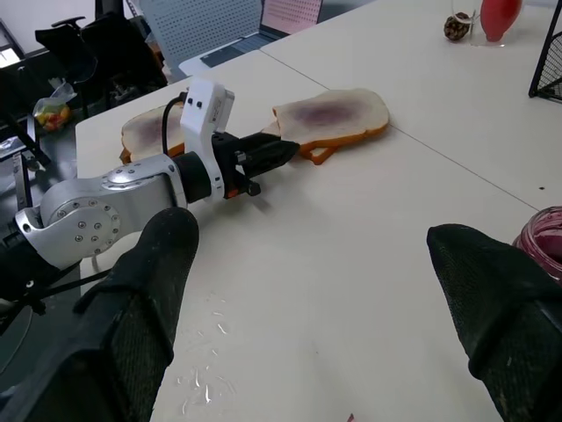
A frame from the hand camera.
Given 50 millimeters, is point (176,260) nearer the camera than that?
No
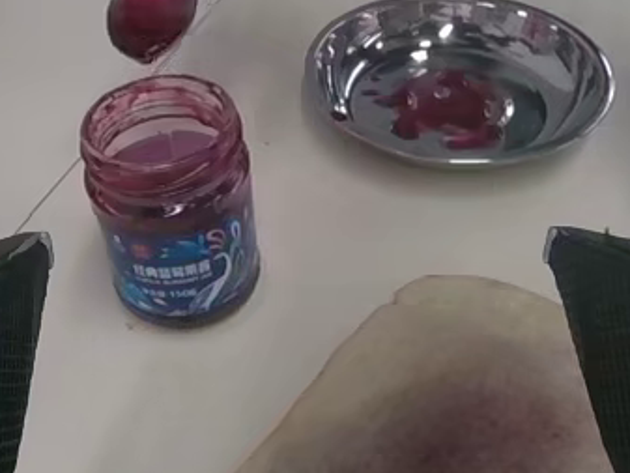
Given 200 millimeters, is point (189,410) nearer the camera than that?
No
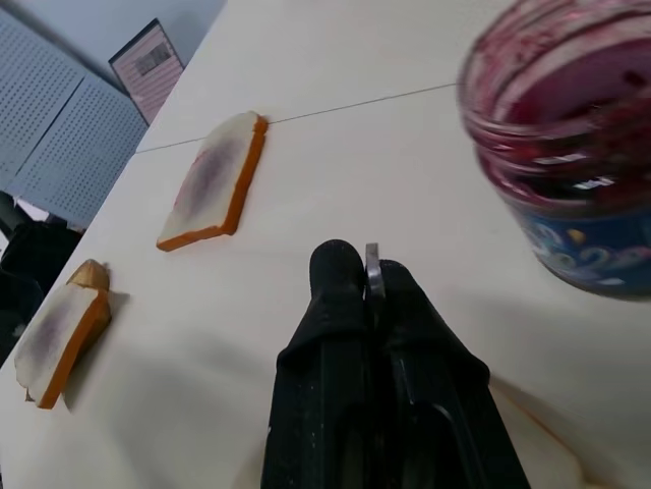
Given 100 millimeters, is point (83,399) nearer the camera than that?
No
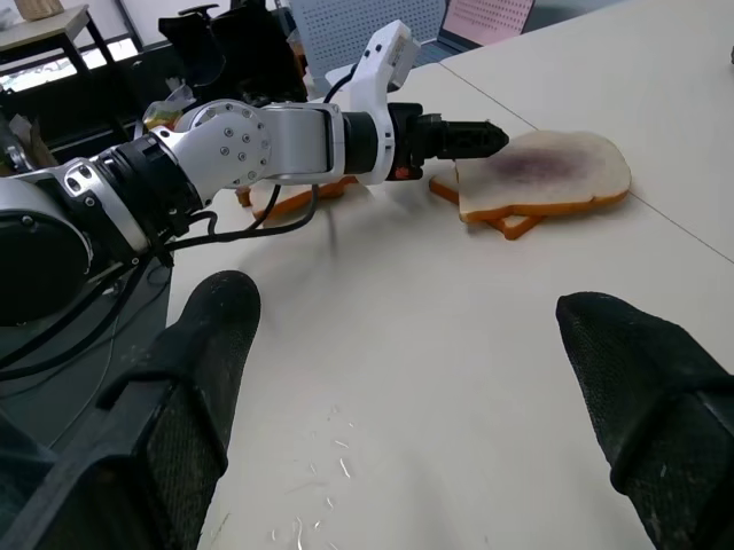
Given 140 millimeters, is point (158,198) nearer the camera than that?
No
